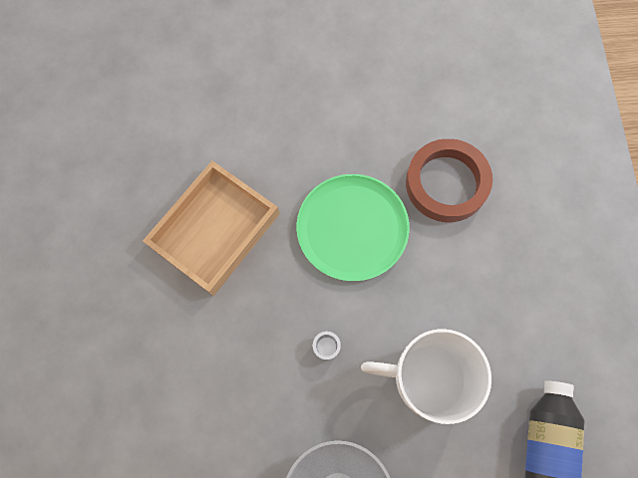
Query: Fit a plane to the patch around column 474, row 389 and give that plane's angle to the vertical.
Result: about 5 degrees
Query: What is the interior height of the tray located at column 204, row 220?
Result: about 0.02 m
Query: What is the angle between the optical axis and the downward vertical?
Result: about 17 degrees
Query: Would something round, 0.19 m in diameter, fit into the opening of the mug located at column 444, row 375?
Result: no
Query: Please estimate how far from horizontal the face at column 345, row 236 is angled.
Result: about 0 degrees
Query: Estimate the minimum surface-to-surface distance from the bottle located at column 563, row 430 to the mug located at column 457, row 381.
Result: about 0.07 m
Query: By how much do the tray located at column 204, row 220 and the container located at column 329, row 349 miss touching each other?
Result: about 0.13 m
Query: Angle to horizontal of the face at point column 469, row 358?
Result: about 85 degrees
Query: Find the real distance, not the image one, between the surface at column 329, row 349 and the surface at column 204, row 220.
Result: about 0.23 m
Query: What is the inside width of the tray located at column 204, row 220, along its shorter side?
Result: about 0.09 m
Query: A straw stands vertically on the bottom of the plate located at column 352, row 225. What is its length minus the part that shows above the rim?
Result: about 0.01 m
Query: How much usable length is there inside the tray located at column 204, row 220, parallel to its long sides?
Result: about 0.12 m
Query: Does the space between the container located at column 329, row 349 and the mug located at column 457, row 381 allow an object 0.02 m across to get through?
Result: yes
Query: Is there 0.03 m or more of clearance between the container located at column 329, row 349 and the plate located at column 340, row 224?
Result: yes
